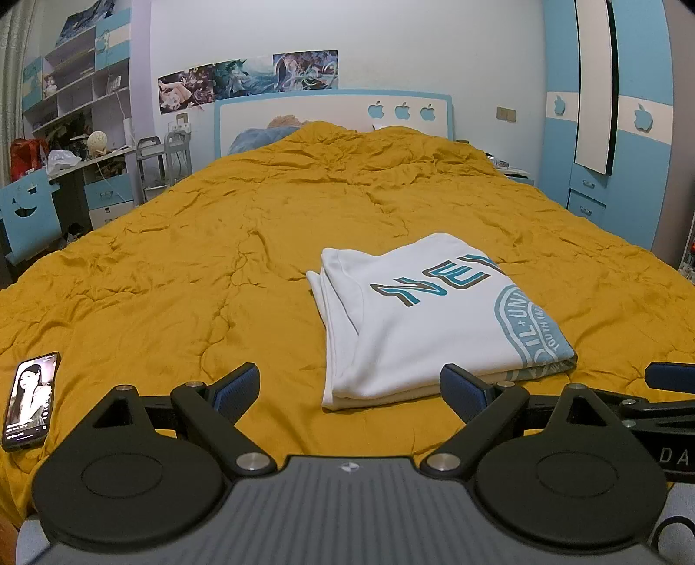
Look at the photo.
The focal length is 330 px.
the yellow quilt seen at x=217, y=261 range from camera: 54.9 centimetres
point x=255, y=250 depth estimate: 59.7 centimetres
the white T-shirt seen at x=426, y=322 ↔ the yellow quilt seen at x=217, y=261 distance: 40.1 centimetres
measured distance point x=217, y=284 to point x=255, y=250: 14.4 centimetres
camera depth of the white T-shirt seen at x=426, y=322: 31.2 centimetres
